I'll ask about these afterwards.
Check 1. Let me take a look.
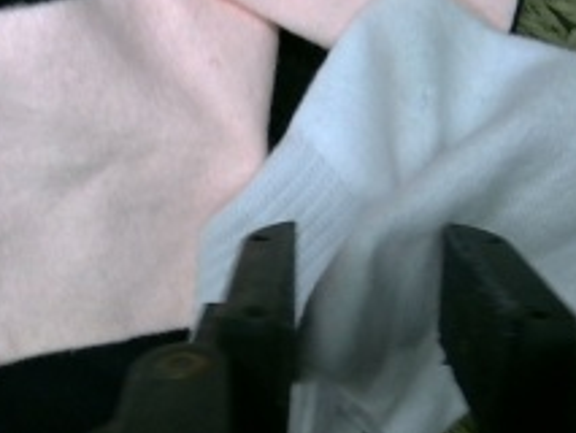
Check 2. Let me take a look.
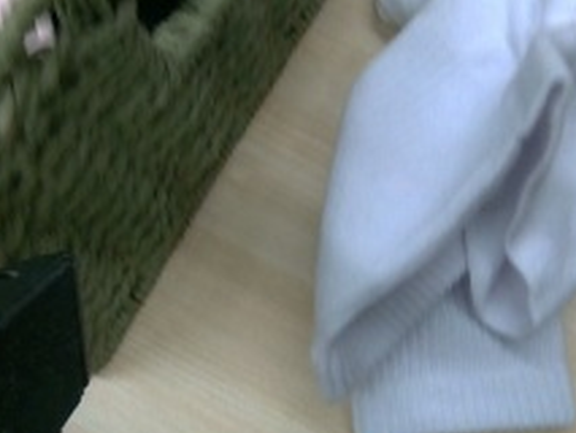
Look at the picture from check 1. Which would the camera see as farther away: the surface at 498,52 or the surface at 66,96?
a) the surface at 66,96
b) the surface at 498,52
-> a
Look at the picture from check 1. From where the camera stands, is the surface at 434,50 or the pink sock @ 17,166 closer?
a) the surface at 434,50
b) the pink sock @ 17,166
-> a
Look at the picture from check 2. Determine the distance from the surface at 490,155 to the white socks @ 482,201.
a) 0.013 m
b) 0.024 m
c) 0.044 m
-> a
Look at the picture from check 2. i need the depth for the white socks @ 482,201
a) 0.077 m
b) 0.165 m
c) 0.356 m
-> b
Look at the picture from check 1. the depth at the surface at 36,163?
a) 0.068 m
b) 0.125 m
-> b
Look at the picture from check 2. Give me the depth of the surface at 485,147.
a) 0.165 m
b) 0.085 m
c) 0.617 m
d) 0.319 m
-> a
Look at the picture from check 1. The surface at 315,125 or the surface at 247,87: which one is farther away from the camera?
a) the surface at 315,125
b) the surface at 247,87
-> b
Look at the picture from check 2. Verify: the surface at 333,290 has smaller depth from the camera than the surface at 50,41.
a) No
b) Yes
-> a
